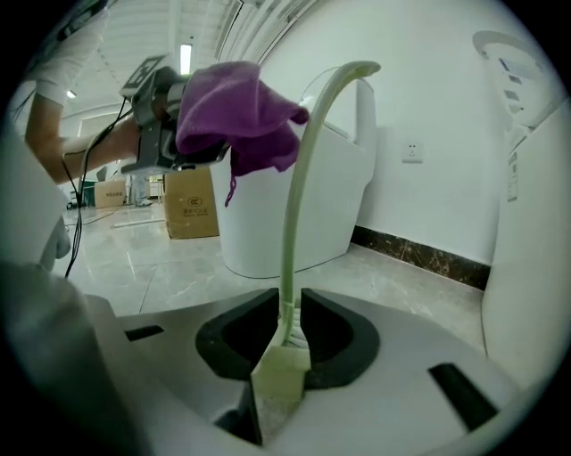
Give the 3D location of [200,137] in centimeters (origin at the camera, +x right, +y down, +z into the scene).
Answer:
(-7.9, -7.8, 9.6)

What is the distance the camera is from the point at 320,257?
1.460 feet

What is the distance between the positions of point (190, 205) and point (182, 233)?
0.496ft

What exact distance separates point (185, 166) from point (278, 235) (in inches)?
9.16

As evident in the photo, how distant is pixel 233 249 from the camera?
325 mm

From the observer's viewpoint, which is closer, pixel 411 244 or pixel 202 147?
pixel 202 147

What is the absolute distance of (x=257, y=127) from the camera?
10.2 centimetres

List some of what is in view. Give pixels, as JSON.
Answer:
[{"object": "slender pale-green plastic toilet brush", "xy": [299, 179]}]

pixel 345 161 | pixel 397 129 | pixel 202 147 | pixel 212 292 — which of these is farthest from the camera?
pixel 397 129

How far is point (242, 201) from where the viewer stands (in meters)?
0.276

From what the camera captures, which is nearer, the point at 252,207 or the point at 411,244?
the point at 252,207

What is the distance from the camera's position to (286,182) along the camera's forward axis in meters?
0.283

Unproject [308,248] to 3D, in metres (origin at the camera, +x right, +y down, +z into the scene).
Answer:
(0.062, 0.071, 0.395)

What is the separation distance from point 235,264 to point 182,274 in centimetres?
16.2

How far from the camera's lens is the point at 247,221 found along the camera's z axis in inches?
11.47

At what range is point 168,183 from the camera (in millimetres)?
488

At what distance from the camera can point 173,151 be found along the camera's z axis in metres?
0.121

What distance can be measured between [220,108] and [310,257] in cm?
40.7
